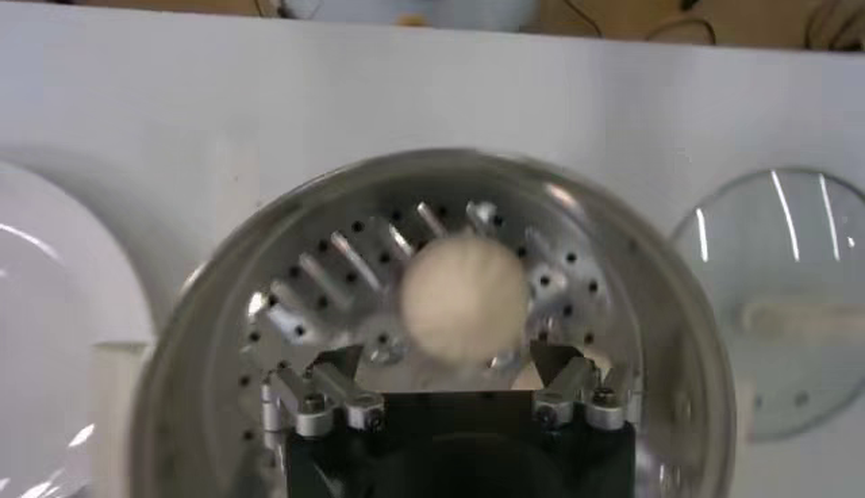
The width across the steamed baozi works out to 7.2 cm.
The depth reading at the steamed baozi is 23.4 cm.
